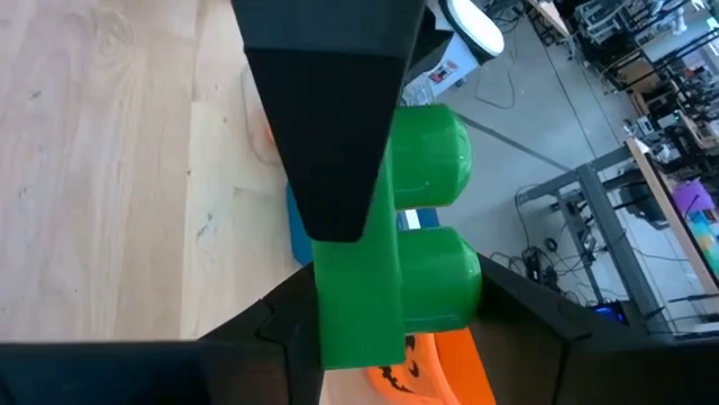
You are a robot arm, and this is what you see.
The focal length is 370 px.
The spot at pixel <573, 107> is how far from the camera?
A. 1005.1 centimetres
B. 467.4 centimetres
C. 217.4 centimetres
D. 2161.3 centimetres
B
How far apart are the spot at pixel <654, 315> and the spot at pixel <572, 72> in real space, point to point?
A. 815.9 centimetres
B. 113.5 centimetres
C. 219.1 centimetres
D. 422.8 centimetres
D
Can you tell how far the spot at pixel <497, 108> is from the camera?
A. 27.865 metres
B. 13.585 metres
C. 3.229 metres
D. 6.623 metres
C
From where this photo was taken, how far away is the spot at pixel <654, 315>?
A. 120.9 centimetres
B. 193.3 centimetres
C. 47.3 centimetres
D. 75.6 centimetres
B
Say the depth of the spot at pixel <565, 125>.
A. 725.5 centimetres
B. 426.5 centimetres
B
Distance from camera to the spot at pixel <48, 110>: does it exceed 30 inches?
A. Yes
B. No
B
